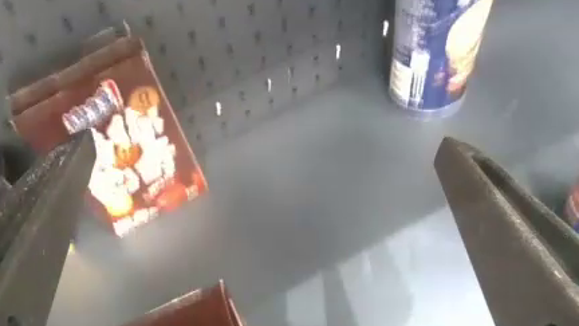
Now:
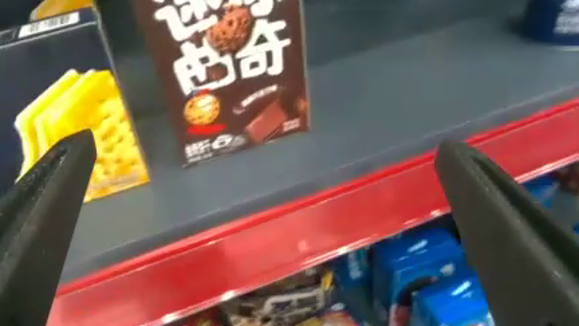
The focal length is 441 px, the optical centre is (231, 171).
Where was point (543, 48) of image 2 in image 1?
hidden
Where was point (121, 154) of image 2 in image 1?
out of view
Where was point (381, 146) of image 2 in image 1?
out of view
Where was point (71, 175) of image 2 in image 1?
on the gripper
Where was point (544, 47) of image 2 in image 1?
hidden
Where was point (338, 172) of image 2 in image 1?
out of view
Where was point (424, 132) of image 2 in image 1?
out of view
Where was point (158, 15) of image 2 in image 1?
out of view
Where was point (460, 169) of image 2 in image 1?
on the gripper
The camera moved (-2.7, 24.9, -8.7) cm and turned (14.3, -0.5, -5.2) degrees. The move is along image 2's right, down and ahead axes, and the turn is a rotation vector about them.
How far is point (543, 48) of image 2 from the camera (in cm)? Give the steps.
In image 1: hidden, so can't triangulate
Depth ≈ 34.2 cm
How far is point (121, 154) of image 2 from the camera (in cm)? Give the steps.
In image 1: out of view, so can't triangulate
Depth ≈ 26.0 cm
